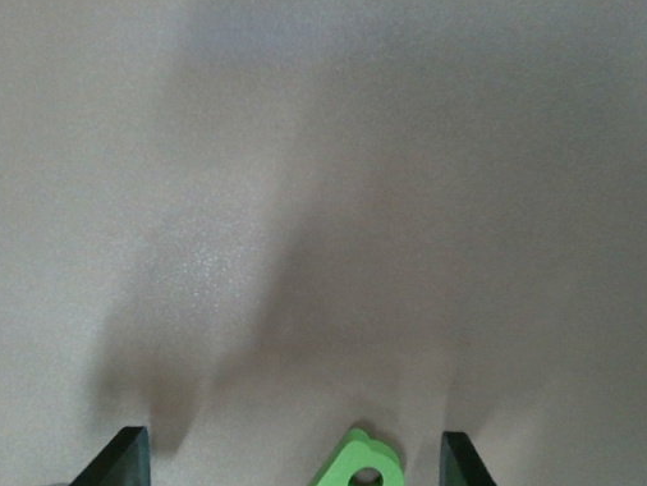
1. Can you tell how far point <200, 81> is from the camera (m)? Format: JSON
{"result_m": 0.143}
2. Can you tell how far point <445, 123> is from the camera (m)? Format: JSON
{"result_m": 0.146}
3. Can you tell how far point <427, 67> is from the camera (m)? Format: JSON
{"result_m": 0.144}
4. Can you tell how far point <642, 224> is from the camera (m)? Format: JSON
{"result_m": 0.150}
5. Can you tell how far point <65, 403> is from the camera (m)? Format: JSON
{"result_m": 0.151}
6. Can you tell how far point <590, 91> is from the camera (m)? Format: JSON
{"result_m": 0.146}
